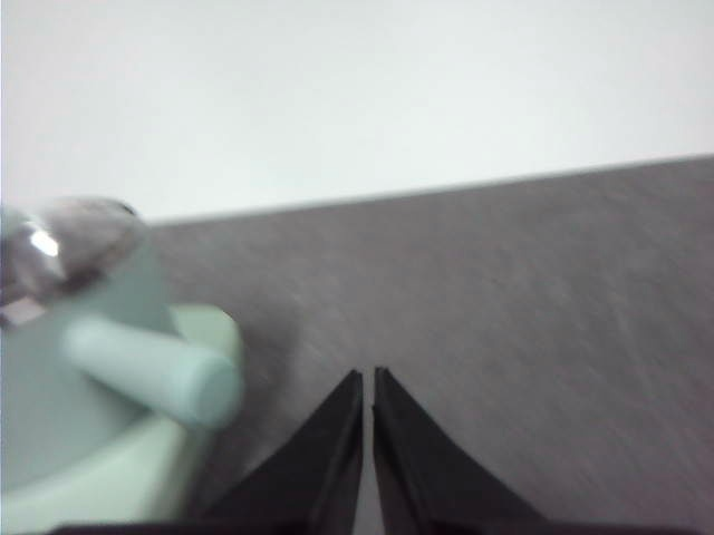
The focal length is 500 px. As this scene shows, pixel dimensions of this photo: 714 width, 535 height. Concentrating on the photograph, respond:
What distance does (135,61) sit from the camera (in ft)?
2.222

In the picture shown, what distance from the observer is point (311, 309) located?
0.471 m

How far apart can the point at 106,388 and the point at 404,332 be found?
0.754 ft

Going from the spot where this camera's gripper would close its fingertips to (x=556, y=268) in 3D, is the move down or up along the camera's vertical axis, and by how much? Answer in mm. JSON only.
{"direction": "up", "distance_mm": 27}

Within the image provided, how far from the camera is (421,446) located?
3.32 inches

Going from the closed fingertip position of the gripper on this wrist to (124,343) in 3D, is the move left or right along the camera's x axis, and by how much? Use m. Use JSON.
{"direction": "left", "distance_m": 0.108}

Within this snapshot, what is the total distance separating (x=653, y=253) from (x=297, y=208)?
463 millimetres

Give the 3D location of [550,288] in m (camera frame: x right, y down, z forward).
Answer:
(0.163, 0.020, 0.446)

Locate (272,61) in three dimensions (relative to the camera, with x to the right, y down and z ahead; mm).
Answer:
(-123, -271, 670)

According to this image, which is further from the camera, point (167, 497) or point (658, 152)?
point (658, 152)

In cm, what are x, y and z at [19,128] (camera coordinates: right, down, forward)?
(-49.8, -19.8, 72.5)

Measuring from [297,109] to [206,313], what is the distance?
0.411 m

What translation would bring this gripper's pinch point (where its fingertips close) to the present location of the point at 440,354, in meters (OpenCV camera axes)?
(0.055, 0.038, 0.258)

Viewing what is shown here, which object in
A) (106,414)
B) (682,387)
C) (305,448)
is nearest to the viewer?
(305,448)

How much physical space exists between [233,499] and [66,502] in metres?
0.214

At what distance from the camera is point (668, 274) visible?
44.1 cm

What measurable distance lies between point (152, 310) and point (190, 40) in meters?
0.510

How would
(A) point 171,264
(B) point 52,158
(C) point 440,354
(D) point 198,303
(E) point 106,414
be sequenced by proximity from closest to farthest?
1. (E) point 106,414
2. (C) point 440,354
3. (D) point 198,303
4. (A) point 171,264
5. (B) point 52,158

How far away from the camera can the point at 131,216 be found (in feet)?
0.983

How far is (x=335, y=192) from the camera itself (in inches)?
29.42

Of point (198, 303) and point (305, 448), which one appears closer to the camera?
point (305, 448)

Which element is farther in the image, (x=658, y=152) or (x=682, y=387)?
(x=658, y=152)

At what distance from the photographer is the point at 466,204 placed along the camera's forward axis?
668mm

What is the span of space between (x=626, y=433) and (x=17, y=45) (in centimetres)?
82.4

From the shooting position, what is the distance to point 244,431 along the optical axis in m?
0.336

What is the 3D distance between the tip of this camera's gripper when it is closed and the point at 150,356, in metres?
0.125

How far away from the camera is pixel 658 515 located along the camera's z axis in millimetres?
244
